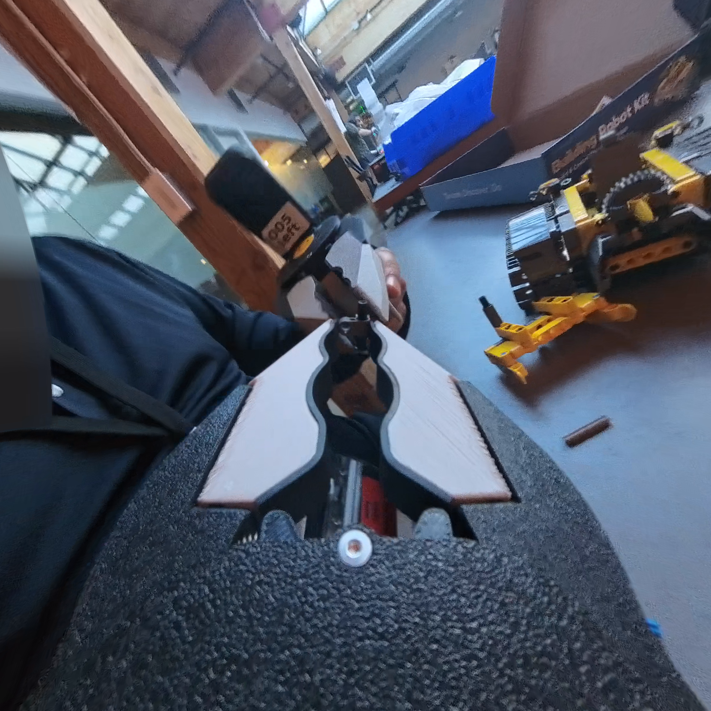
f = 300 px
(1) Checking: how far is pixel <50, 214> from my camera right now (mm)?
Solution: ~2633 mm
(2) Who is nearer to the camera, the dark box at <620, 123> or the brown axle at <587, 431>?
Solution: The brown axle
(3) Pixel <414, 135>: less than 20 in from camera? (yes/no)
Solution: No
